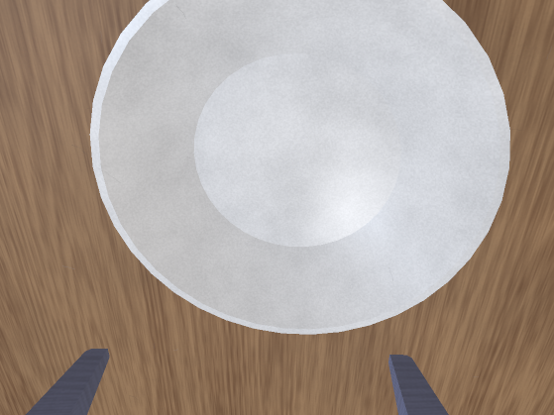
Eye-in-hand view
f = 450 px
### Which has the larger distance to the camera, the spot at [439, 155] or the spot at [119, 345]?
spot at [119, 345]

### Which has the larger distance to the camera, the spot at [478, 63] or the spot at [56, 130]?
spot at [56, 130]

### Which has the larger distance to the camera, the spot at [108, 241] or the plate at pixel [300, 147]?
spot at [108, 241]

### What distance separates the spot at [213, 380] from the camera? (Unit: centimetres)
24.4

### How far does the camera sit from the spot at [388, 388]? (Unit: centimetres)
23.3

